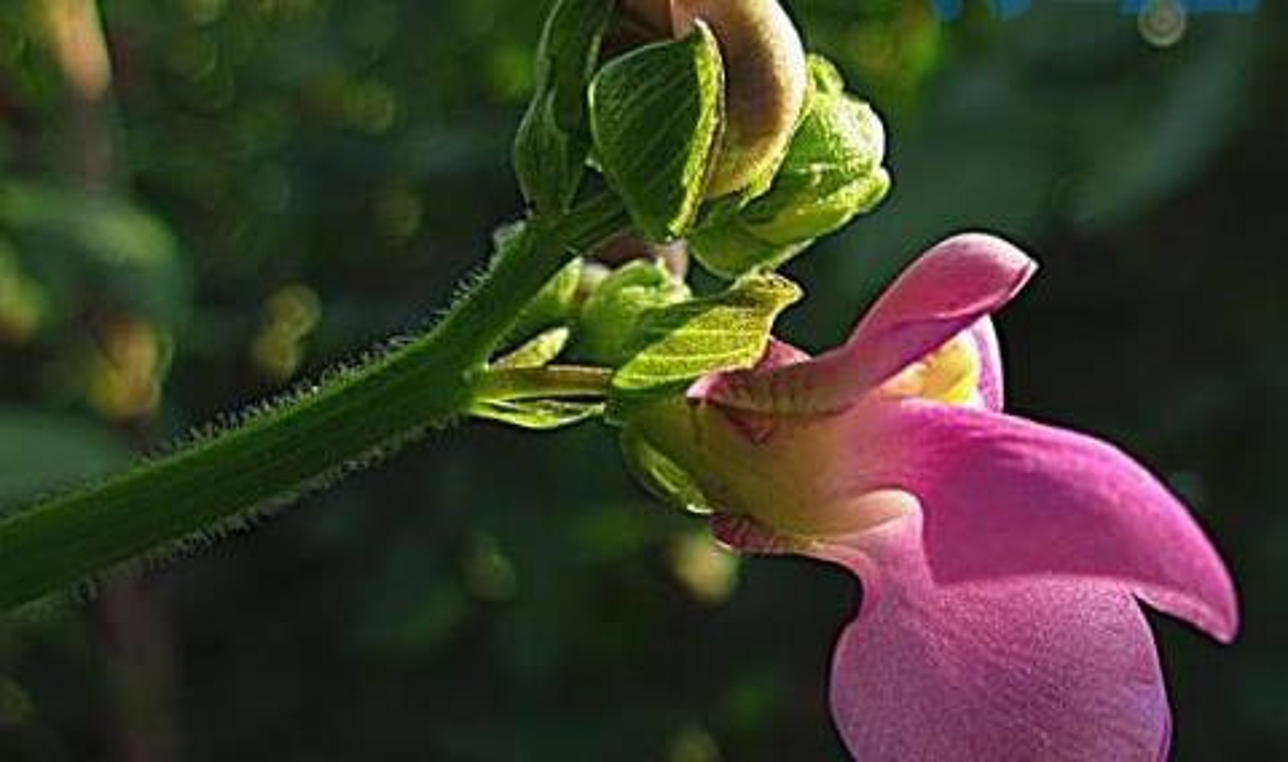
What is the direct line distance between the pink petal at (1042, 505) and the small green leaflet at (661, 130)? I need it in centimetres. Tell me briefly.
I'd say 1.9cm.

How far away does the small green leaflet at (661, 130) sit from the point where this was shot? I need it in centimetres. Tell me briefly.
About 15.1cm.

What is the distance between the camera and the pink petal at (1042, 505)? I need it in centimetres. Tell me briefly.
The depth is 14.3cm.

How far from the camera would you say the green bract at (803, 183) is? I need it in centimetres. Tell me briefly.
About 15.6cm.

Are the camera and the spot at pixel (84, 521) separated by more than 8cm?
yes

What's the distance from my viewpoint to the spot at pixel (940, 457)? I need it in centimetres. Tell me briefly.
About 14.9cm from the camera.

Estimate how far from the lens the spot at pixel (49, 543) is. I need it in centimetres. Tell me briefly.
Looks like 15.3cm.

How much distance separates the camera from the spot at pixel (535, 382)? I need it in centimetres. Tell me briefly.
That's 15.5cm.

